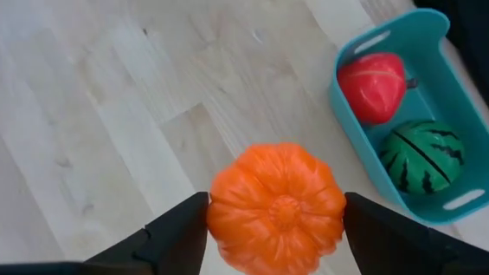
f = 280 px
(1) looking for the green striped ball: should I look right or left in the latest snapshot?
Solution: right
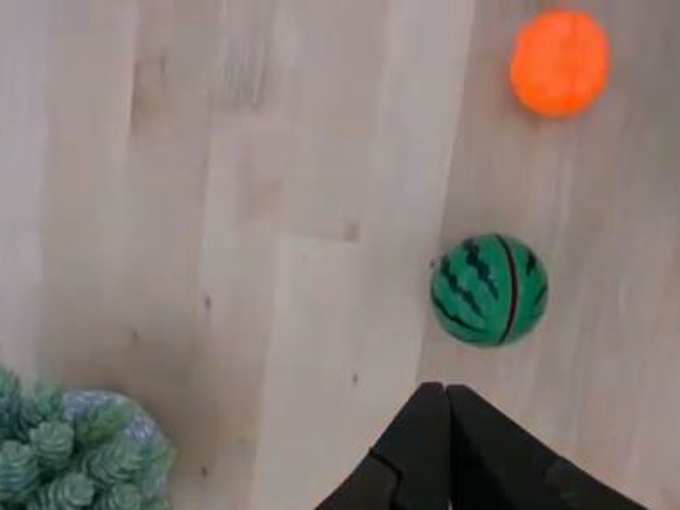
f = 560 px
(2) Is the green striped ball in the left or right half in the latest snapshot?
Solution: right
